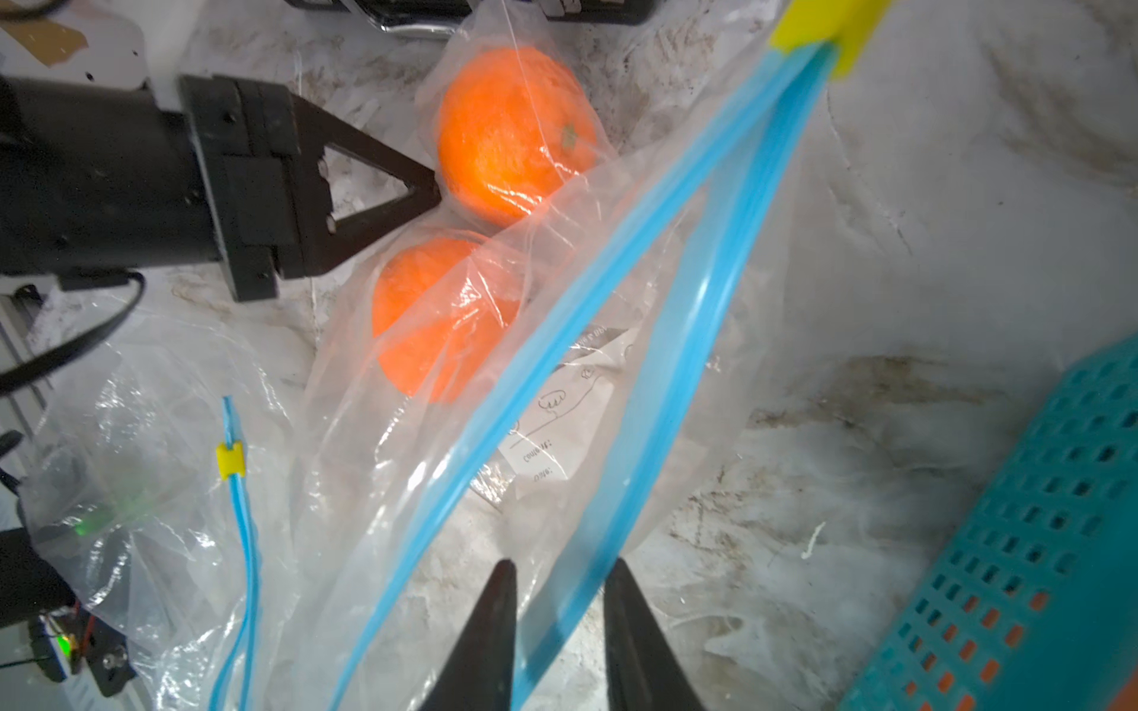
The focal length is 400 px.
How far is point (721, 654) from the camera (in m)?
0.185
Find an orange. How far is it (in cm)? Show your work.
Position in the image: (515, 114)
Endpoints: (463, 67), (554, 191)
Apparent size = sqrt((554 - 463)**2 + (191 - 67)**2) = 154 px
Real size ~ 6.9 cm
Distance from the camera = focal length * real size / apparent size = 400 * 6.9 / 154 = 17.9 cm
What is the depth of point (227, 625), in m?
0.272
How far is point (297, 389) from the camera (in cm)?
27.8
